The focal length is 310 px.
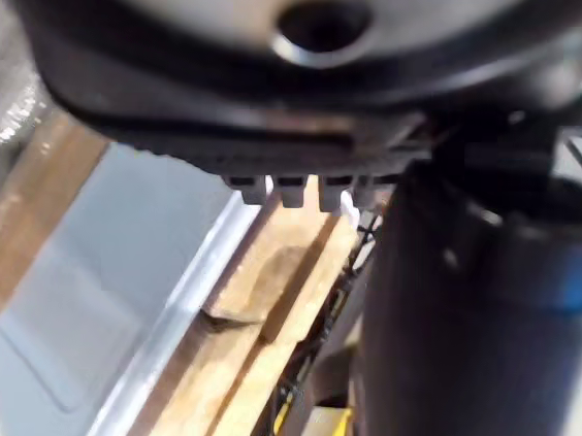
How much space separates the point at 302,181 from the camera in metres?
0.096

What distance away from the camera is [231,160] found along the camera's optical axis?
0.211 ft

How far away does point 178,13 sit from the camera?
0.041 meters

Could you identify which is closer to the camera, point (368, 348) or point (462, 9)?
point (462, 9)

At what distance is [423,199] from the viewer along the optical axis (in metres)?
0.049

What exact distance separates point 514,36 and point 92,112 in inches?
2.49

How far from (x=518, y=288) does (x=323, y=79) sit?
40mm

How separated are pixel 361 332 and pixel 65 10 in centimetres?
7.2

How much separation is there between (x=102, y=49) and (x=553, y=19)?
59mm

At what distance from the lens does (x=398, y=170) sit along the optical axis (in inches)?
2.39

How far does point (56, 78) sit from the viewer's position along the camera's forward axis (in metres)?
0.049

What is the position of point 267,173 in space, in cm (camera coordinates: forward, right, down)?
(7.3, -0.5, -1.0)

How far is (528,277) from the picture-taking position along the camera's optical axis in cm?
4.0

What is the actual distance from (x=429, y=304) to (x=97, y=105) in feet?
0.202

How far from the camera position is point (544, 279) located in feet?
0.130

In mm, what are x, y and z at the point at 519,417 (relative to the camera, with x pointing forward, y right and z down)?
(42, 33, 29)

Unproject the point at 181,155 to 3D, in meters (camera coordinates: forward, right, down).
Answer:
(0.063, -0.022, -0.012)

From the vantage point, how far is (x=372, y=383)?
0.060m
